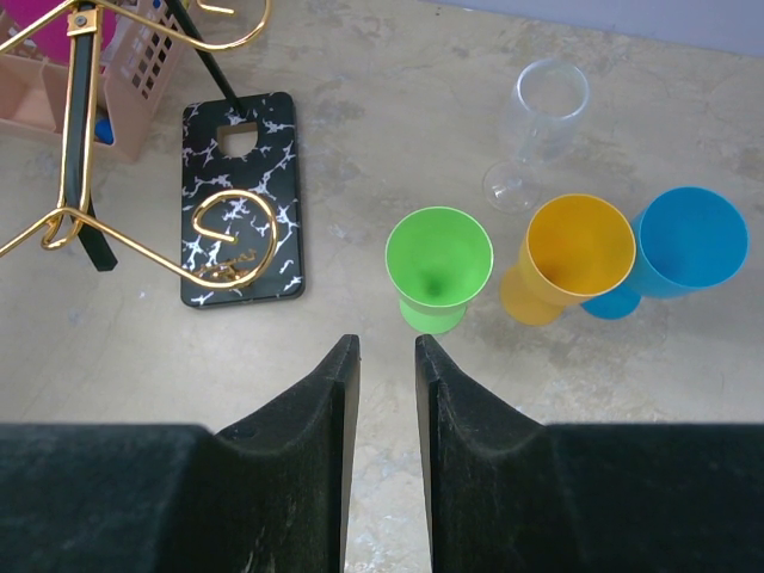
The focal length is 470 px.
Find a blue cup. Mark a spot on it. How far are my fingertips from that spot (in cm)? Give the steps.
Where the fingertips would meet: at (386, 342), depth ~ 15.0 cm
Blue cup: at (690, 233), depth ~ 39.7 cm
Forward = object depth - fingertip depth = 39.7 - 15.0 = 24.7 cm
Right of the fingertips ~ 25.8 cm
Down from the fingertips ~ -6.7 cm
Total distance = sqrt(forward**2 + right**2 + down**2) = sqrt(24.7**2 + 25.8**2 + (-6.7)**2) = 36.3 cm
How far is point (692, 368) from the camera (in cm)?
49.2
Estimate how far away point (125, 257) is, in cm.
56.1
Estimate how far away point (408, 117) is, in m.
0.584
